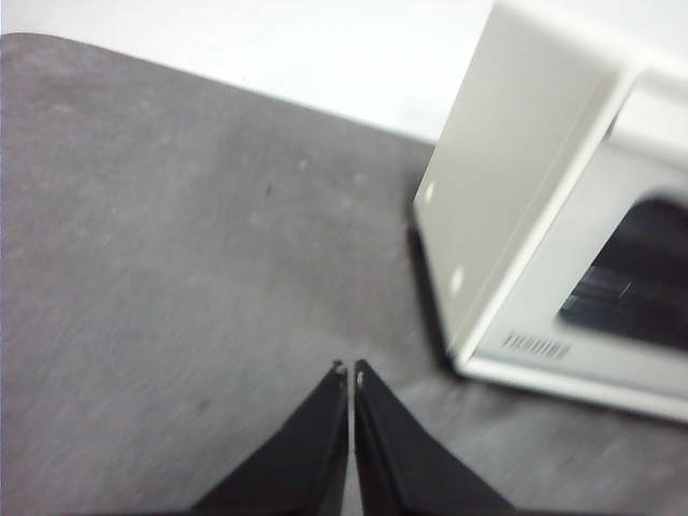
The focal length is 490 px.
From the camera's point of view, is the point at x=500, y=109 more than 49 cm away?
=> No
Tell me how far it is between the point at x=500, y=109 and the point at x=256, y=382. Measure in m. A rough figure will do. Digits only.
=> 0.22
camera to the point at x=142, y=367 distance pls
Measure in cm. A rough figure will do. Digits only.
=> 26
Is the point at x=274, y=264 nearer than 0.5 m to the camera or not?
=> Yes
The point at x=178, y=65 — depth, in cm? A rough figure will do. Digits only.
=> 66
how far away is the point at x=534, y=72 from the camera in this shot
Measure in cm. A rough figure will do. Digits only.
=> 27
